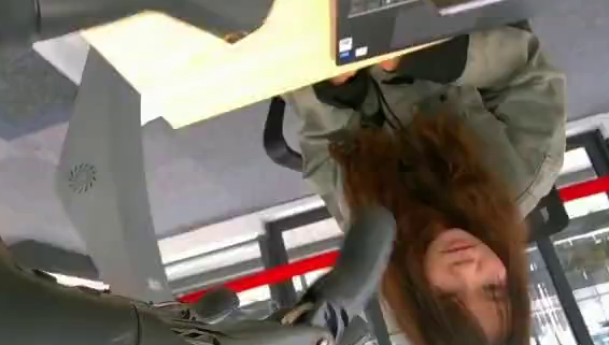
Prompt: Which one is more in the foreground, the spot at pixel x=355, y=59 or the spot at pixel x=248, y=257?
Response: spot at pixel x=355, y=59

Prompt: Checking: how far is the spot at pixel x=580, y=172 from my camera right now in m? Leave out the unit.
Response: 3.65

Prompt: Could you check which is nearer to the camera, the spot at pixel x=82, y=216 or the spot at pixel x=576, y=211?
Response: spot at pixel x=82, y=216

Prompt: I'd like the distance from the camera to the spot at pixel x=279, y=226. I need it in m. Leave out the unit.
Response: 3.81

Prompt: what is distance of the spot at pixel x=246, y=236 to the camera
I need it in m. Leave out the unit.
Response: 3.89

Prompt: How far is the spot at pixel x=279, y=226 from the spot at pixel x=82, y=216 in m? Leave out the unit.
Response: 2.59

Prompt: Roughly how far is the spot at pixel x=355, y=59 from the spot at pixel x=246, y=236 in the actual scene in m? Leave out the unit.
Response: 3.33

Prompt: Distance of the spot at pixel x=580, y=172 relative to the spot at pixel x=248, y=257 in m? Leave out the unit.
Response: 2.73

